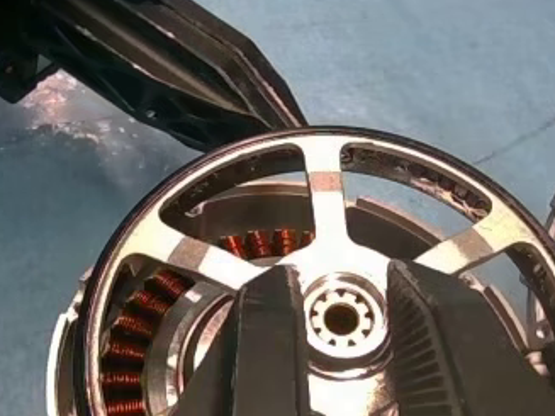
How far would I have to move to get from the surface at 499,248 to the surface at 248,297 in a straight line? Roughly 4.4 cm
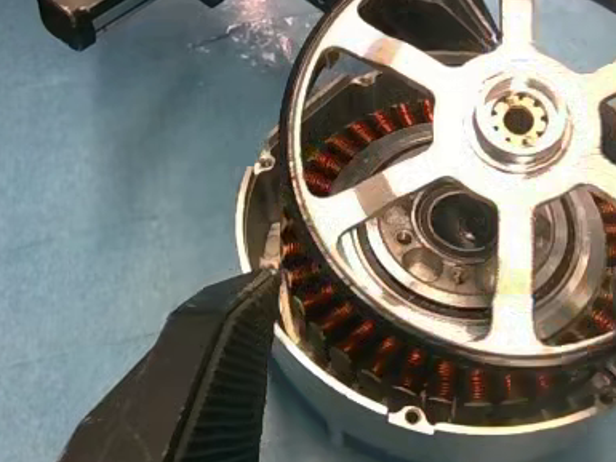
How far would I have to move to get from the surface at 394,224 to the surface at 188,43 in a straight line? Roughly 13.6 cm
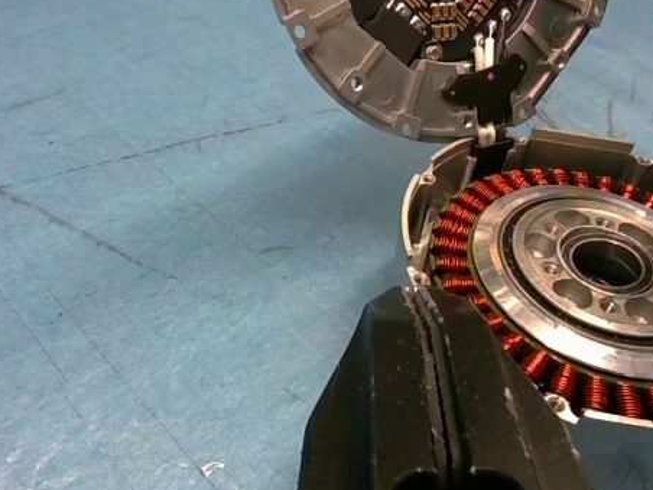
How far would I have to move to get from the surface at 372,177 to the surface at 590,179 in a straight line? Roughly 6.7 cm
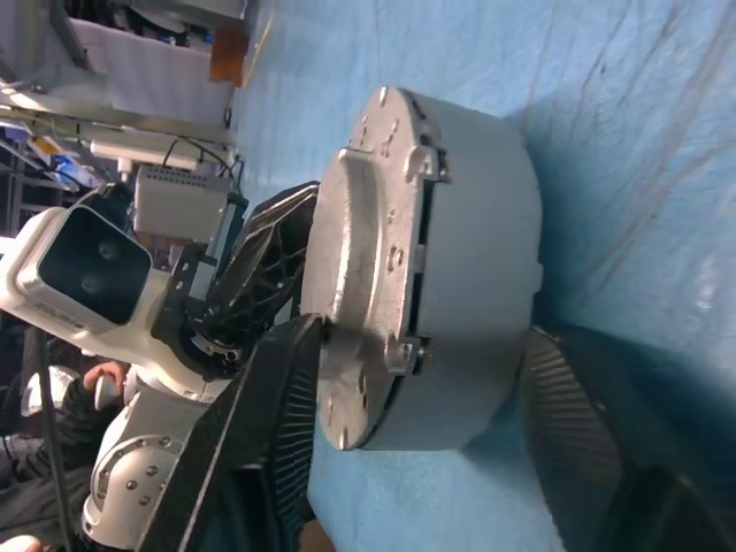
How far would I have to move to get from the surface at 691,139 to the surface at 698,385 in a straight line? Roughly 4.1 cm
